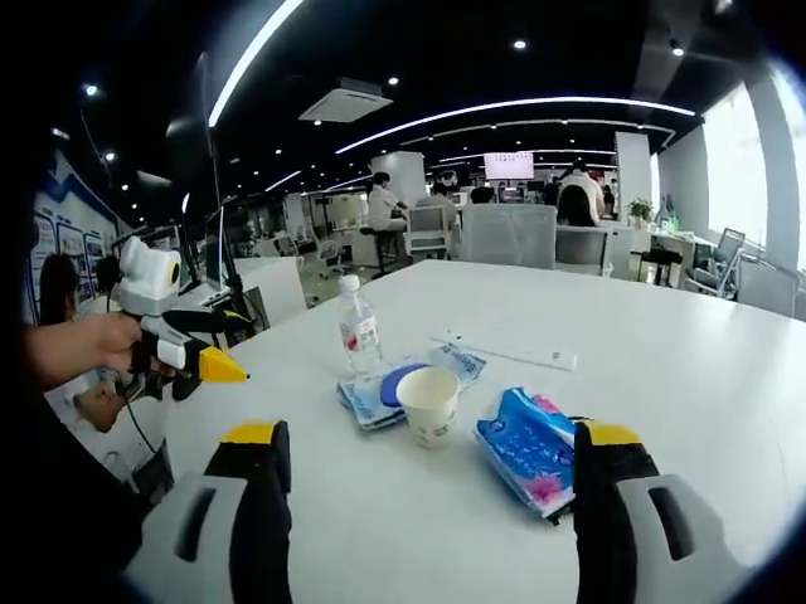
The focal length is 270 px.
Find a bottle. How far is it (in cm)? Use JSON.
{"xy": [357, 315], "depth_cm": 40.9}
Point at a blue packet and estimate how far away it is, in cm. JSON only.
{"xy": [527, 447], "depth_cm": 23.3}
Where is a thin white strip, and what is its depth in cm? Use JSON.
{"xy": [544, 100], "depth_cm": 270.9}
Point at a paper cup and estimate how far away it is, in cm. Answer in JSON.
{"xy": [430, 389], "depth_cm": 31.7}
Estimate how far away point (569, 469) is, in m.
0.188
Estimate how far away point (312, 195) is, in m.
5.424
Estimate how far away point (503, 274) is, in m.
0.977
